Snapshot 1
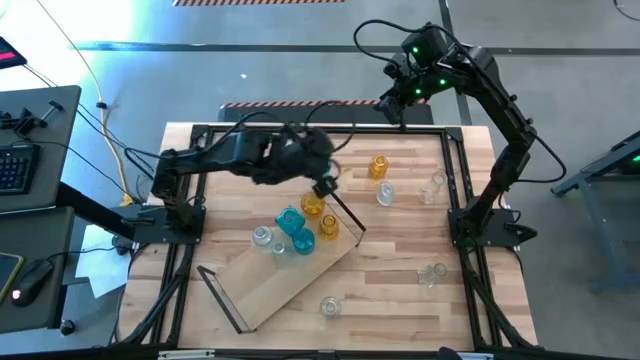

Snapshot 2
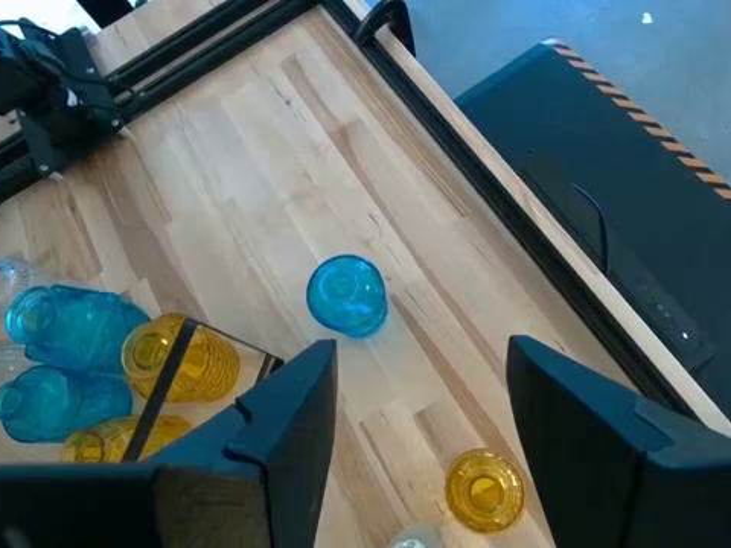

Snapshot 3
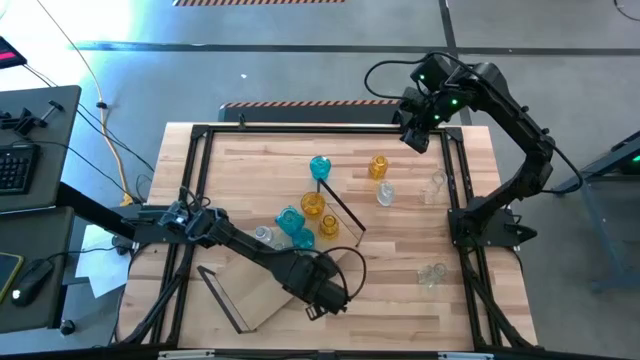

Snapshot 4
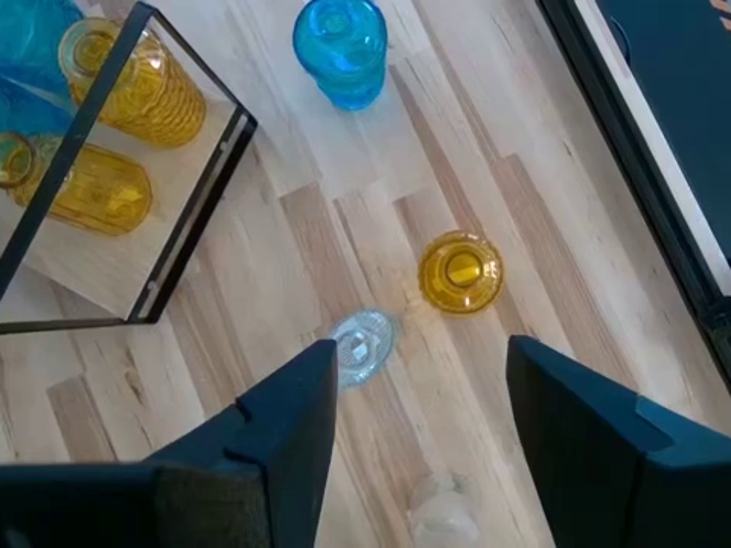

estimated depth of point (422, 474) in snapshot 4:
16 in.
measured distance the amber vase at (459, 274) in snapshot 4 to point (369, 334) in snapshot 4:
3 in.
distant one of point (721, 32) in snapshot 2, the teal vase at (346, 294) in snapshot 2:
Point (721, 32) in snapshot 2.
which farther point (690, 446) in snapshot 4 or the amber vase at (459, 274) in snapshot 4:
The amber vase at (459, 274) in snapshot 4.
